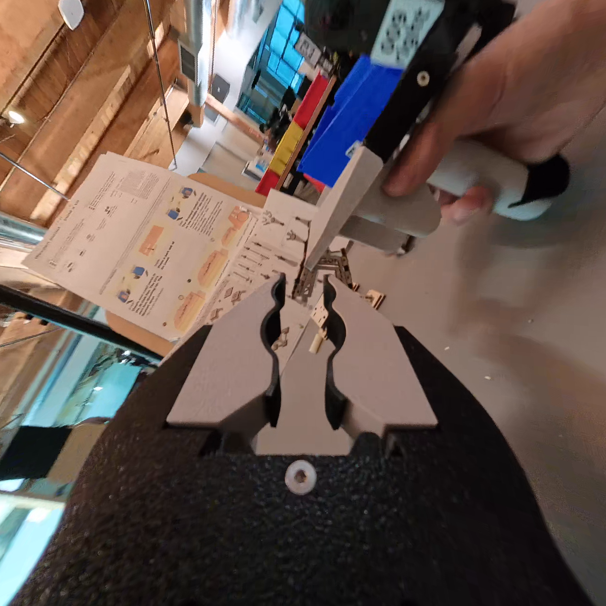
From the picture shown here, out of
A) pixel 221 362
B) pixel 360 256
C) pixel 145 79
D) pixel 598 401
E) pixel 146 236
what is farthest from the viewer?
pixel 145 79

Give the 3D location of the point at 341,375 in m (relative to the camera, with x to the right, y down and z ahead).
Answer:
(0.011, 0.022, 0.076)

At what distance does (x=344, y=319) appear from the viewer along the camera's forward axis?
0.099 meters

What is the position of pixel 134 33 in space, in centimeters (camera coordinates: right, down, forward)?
(-237.6, -379.4, 358.1)

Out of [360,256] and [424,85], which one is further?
[360,256]

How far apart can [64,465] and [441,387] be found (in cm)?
216.7

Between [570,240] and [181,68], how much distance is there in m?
6.529

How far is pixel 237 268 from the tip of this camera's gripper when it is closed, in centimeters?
30.7

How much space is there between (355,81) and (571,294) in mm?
667

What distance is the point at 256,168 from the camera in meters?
2.140

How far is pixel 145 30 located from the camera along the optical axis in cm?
362.9

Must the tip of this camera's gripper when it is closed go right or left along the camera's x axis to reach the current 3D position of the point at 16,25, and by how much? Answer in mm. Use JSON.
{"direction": "left", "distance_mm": 2537}

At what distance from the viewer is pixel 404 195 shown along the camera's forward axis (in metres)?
0.137

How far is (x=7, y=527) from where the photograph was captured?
4.003 metres

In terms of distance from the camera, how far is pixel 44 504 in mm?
4181

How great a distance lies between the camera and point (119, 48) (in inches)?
138.91

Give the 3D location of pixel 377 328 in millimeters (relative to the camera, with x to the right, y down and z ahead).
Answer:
(28, 10, 95)

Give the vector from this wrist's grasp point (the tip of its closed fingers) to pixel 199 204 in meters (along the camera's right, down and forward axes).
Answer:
(-0.197, -0.174, 0.333)

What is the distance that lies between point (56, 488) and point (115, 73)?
21.096ft

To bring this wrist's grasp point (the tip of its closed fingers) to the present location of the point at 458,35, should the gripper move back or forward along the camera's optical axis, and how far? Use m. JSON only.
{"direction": "back", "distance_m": 0.036}

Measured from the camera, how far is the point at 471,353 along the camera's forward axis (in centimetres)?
16.8

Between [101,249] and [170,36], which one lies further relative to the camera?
[170,36]

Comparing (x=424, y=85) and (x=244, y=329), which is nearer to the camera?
(x=244, y=329)

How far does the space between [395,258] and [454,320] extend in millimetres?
117

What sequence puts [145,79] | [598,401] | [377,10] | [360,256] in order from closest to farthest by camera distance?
[598,401], [377,10], [360,256], [145,79]

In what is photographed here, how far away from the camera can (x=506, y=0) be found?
5.55 inches

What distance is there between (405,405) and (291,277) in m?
0.356
